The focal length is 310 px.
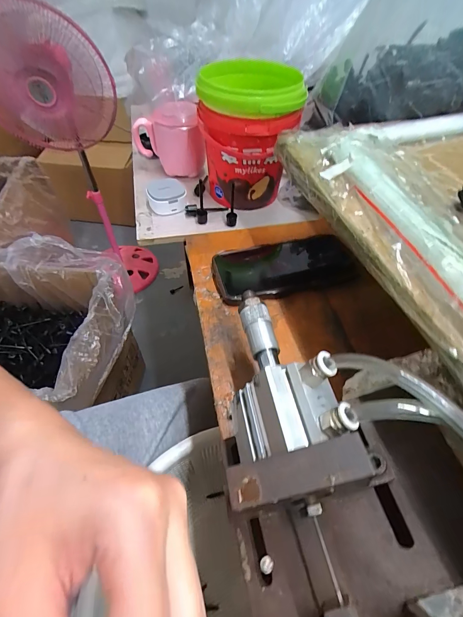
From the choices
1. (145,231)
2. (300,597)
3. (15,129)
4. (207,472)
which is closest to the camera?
(300,597)

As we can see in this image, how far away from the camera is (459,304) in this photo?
0.16 meters

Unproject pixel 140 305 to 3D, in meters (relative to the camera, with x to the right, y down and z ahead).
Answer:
(-0.374, -0.013, 1.282)

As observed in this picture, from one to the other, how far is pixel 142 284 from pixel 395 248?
3.995 ft

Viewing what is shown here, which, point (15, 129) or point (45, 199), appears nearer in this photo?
point (15, 129)

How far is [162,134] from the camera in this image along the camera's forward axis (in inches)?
18.43

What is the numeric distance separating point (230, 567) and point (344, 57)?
694mm

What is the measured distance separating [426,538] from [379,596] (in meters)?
0.04

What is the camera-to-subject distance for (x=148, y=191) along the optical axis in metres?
0.45

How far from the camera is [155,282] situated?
1.34 metres

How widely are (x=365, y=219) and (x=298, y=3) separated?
0.38 m

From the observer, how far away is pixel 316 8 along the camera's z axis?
0.43 meters

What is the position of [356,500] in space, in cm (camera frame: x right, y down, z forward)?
(7.8, 12.0, 19.5)

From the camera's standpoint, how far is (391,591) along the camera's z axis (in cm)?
16.9

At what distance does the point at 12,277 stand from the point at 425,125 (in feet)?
2.82

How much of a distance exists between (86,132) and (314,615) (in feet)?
3.46

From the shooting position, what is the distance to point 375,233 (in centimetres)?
21.4

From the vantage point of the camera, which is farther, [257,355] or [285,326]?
[285,326]

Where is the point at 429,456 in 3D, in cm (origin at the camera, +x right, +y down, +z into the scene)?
(13.2, 9.9, 20.7)

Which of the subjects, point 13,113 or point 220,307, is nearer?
point 220,307

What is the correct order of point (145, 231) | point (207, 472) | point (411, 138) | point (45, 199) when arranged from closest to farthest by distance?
1. point (411, 138)
2. point (145, 231)
3. point (207, 472)
4. point (45, 199)

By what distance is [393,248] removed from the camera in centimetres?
20.1

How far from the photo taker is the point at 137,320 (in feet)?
4.11
